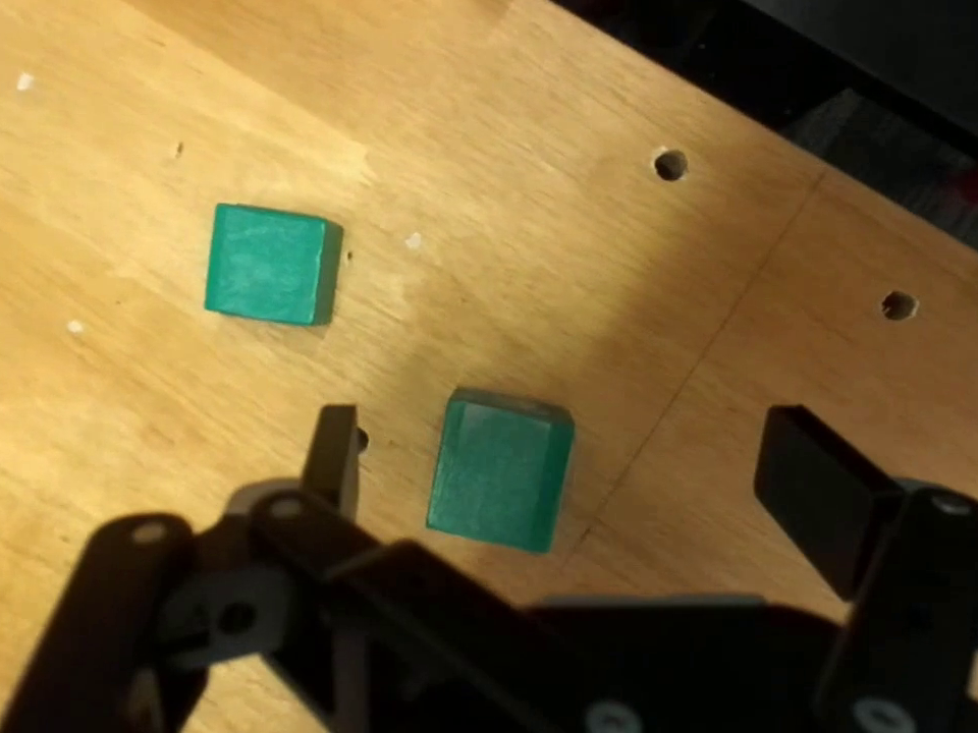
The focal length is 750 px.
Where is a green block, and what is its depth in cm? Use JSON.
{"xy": [499, 470], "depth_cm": 21.6}
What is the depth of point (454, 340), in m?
0.242
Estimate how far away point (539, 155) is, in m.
0.234
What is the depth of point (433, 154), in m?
0.238
